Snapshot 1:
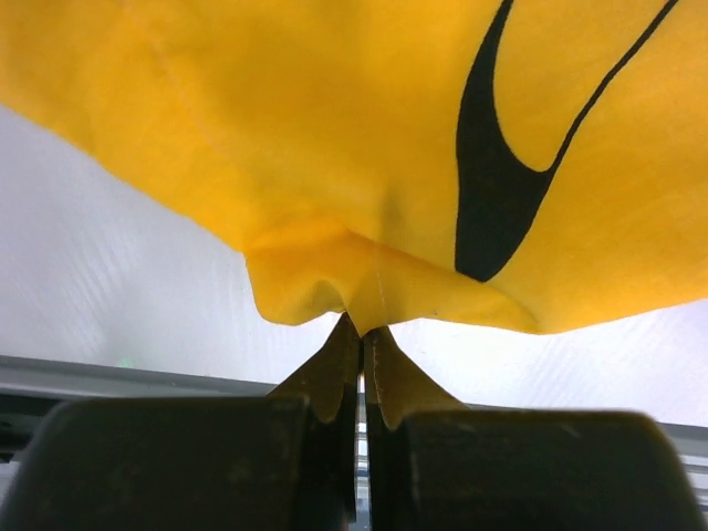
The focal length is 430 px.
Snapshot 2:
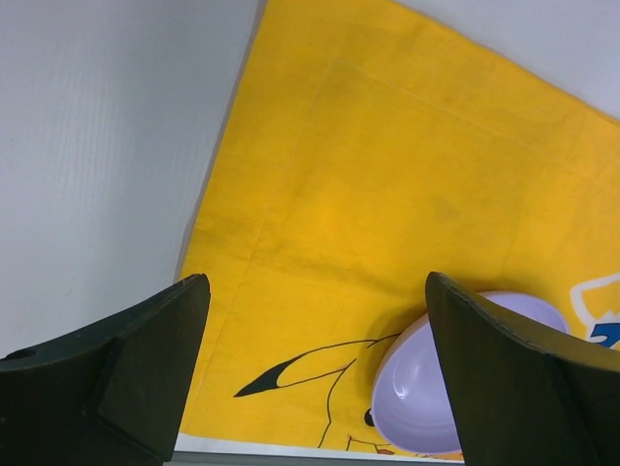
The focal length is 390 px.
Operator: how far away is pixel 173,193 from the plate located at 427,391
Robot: ~303 mm
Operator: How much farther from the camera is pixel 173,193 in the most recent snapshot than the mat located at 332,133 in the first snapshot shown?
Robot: 135 mm
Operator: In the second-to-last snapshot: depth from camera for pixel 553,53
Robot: ~104 mm
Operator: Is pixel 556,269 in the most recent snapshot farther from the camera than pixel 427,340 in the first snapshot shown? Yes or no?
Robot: yes
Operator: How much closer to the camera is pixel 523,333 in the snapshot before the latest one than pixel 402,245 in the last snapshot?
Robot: 141 mm
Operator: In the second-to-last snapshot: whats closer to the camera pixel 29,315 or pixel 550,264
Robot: pixel 550,264
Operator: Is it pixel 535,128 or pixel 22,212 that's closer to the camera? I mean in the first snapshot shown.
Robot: pixel 535,128
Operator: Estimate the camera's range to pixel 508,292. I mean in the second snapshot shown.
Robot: ~319 mm
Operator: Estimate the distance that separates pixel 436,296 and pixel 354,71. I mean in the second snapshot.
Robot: ~161 mm
